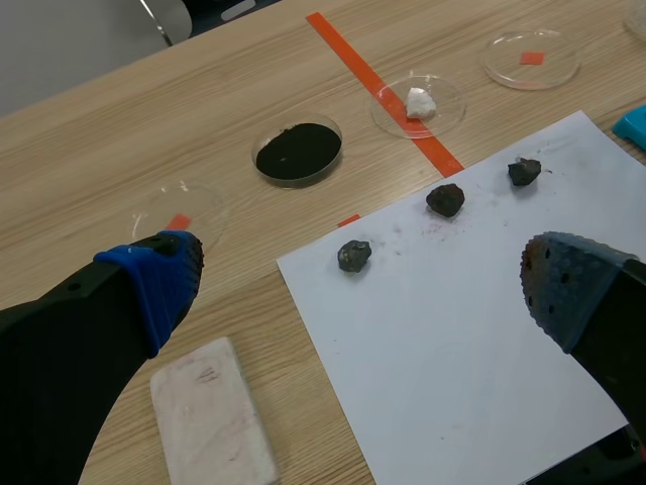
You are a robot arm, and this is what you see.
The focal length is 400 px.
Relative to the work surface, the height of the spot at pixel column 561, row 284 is 18.3 centimetres.
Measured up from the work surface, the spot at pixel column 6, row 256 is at 0.0 centimetres.
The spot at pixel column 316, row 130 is 0.0 centimetres above the work surface.
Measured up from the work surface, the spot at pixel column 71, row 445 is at 20.4 centimetres.
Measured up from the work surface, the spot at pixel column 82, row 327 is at 21.3 centimetres.
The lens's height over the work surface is 27.3 centimetres.
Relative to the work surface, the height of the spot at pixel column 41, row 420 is 21.3 centimetres.
